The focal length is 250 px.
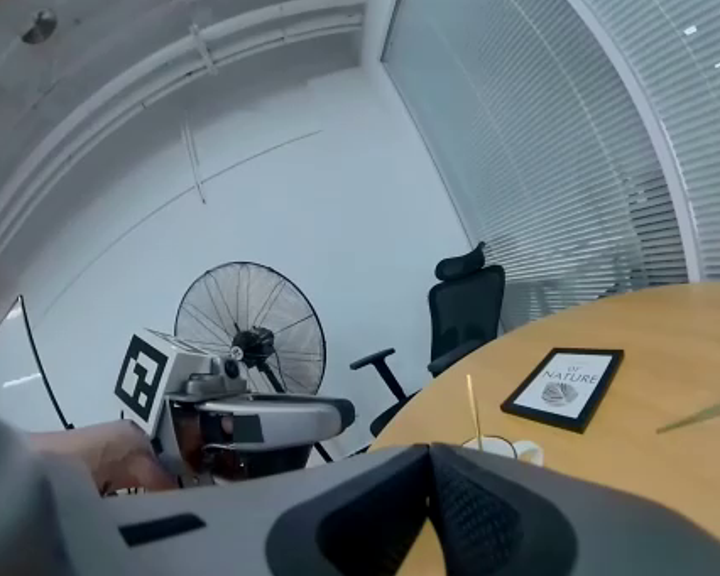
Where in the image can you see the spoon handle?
(474,406)

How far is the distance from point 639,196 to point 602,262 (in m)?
0.268

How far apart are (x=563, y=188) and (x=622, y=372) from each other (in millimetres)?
696

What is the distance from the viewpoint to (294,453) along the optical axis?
0.189 m

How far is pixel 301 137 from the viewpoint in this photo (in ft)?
5.290

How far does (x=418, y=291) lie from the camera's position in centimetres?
149.7

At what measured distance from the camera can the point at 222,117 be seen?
1644mm

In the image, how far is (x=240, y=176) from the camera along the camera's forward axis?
5.267 feet

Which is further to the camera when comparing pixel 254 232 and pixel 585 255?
pixel 254 232

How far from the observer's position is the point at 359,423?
1.506 meters

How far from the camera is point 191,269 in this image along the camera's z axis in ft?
5.171

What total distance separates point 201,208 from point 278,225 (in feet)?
1.795

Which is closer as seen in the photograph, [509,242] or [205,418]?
[205,418]

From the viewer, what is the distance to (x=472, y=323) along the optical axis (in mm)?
1111

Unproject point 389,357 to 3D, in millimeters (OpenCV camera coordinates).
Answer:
(169, 417, 1499)

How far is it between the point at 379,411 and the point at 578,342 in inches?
52.48

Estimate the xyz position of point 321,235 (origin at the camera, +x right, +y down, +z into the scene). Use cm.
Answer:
(-22.8, -31.0, 155.5)

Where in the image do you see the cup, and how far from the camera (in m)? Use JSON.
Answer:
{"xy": [511, 450], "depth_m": 0.183}

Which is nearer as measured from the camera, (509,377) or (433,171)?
(509,377)
